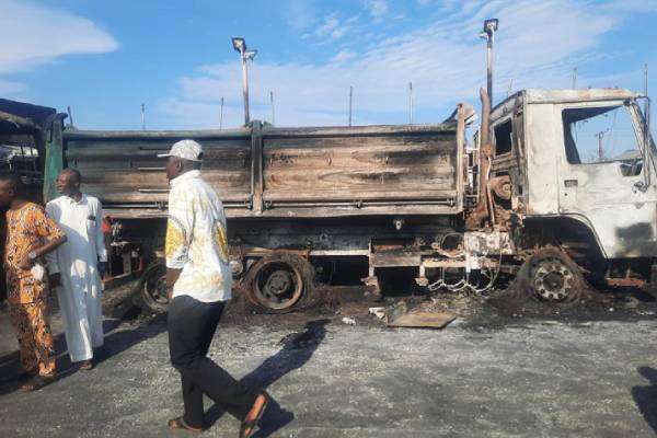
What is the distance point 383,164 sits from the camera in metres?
6.09

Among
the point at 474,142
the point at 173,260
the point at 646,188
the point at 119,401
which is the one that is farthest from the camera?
the point at 474,142

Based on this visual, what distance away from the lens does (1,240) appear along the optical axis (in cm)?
595

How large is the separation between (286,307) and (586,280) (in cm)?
412

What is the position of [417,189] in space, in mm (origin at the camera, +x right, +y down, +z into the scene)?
(1095, -356, 6070)

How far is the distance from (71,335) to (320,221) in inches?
124

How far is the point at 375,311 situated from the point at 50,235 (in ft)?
12.3

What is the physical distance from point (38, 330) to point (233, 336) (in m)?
1.97

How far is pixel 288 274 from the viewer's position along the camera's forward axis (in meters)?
6.47

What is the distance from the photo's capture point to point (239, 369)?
14.4 ft

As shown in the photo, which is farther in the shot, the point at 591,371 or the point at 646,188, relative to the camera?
the point at 646,188

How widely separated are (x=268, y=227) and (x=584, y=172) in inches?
159

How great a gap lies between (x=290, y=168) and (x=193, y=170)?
3139 mm

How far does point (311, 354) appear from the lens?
4773mm

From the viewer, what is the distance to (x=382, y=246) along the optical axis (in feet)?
21.6

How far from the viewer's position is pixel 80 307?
175 inches

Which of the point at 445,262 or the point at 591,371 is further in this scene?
the point at 445,262

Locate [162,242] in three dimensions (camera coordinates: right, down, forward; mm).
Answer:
(-2229, 316, 6648)

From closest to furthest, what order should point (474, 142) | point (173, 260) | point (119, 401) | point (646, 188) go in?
1. point (173, 260)
2. point (119, 401)
3. point (646, 188)
4. point (474, 142)

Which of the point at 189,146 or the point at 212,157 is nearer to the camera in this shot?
the point at 189,146

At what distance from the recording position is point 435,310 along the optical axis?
6.36 metres

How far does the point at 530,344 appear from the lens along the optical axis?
498 cm

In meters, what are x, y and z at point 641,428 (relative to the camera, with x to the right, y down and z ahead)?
(2.00, 1.34, 3.17)
